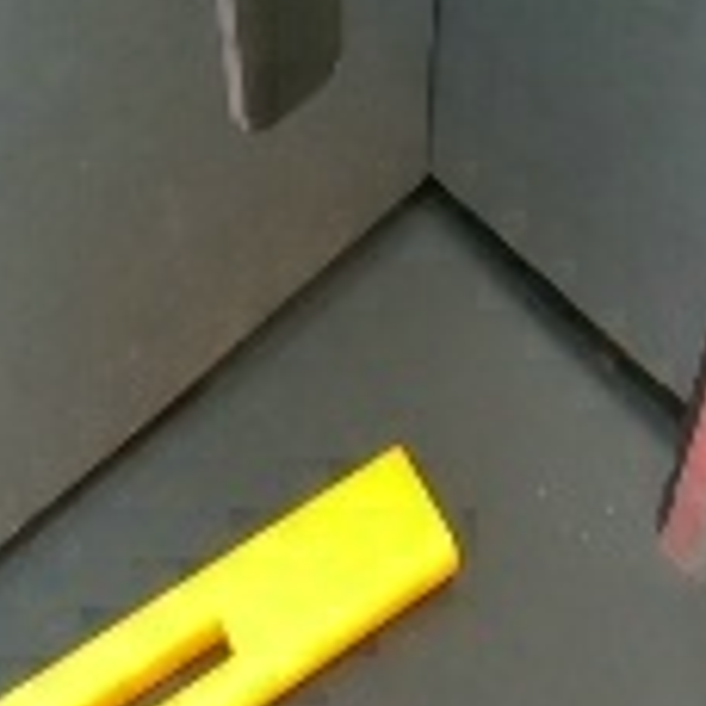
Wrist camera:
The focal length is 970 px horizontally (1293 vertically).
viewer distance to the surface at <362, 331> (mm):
385
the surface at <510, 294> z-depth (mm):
391
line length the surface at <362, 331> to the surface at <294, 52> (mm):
236
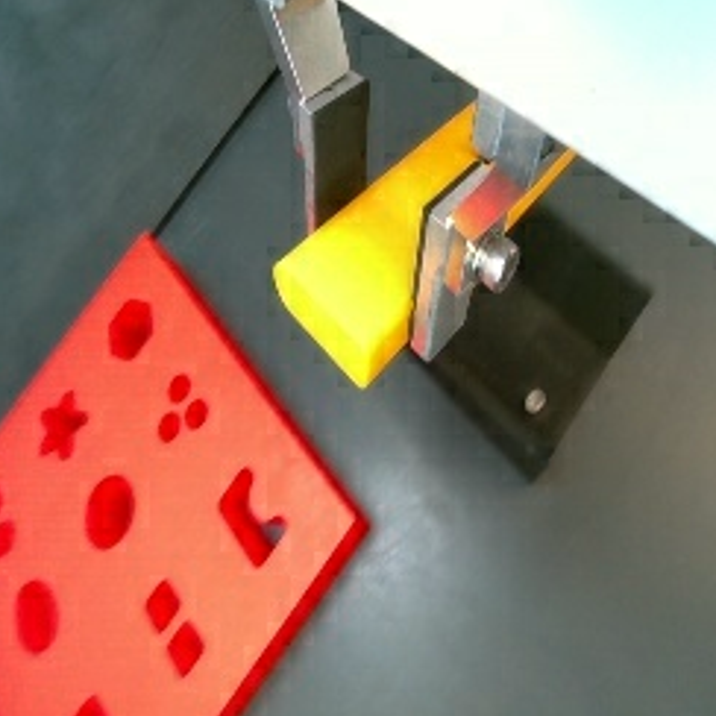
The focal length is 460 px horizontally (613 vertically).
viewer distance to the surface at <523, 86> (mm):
71
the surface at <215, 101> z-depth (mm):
394
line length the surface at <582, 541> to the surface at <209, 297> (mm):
302
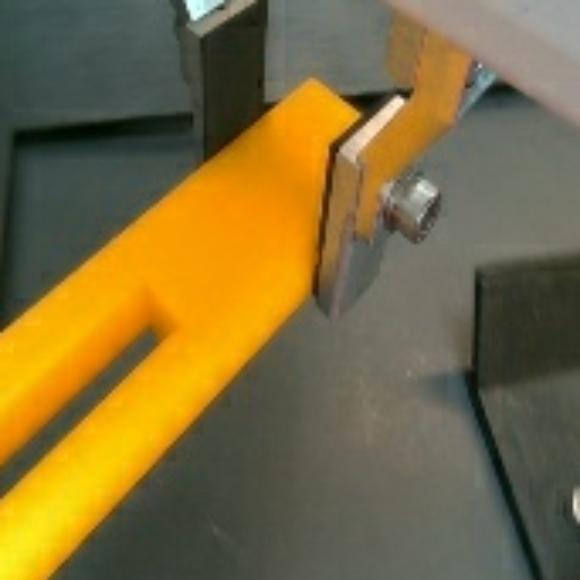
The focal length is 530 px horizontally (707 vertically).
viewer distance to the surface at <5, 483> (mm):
198
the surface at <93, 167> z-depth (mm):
281
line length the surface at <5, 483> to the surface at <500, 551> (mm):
196
